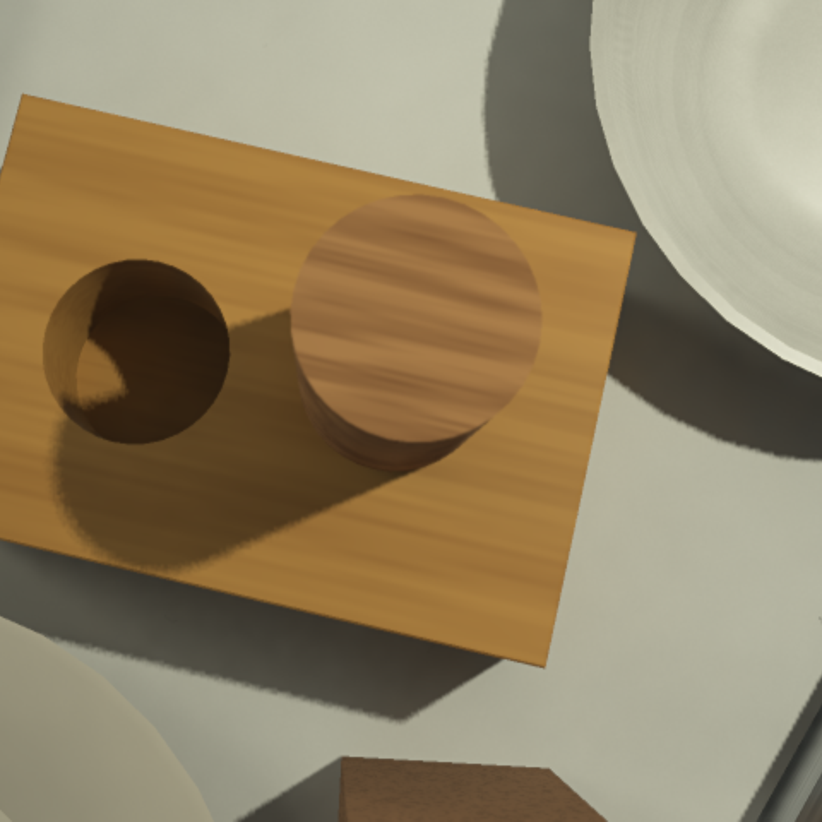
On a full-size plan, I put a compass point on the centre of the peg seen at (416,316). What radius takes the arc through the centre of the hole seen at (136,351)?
About 5.5 cm

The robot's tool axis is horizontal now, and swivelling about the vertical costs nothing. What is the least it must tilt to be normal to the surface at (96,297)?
About 0°

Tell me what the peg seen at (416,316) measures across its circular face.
About 4.1 cm

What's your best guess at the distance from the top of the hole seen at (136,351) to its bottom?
About 3.7 cm

